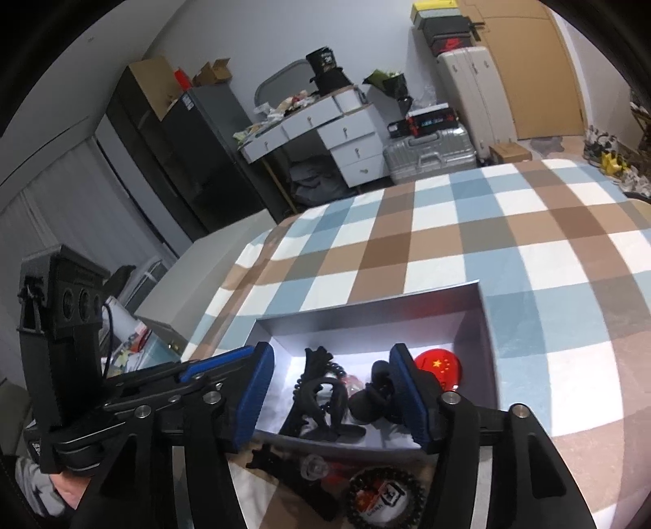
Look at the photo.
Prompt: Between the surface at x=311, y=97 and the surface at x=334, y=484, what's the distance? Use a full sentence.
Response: The surface at x=334, y=484 lies at a distance from the surface at x=311, y=97 of about 178.4 cm.

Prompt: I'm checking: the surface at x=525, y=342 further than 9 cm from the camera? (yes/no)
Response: Yes.

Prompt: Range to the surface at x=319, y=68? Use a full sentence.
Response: Measured from the camera, the surface at x=319, y=68 is 109.1 cm away.

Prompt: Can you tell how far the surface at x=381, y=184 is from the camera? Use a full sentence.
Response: The surface at x=381, y=184 lies at roughly 156.1 cm from the camera.

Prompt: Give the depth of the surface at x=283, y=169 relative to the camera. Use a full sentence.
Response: The z-distance from the camera to the surface at x=283, y=169 is 191.6 cm.

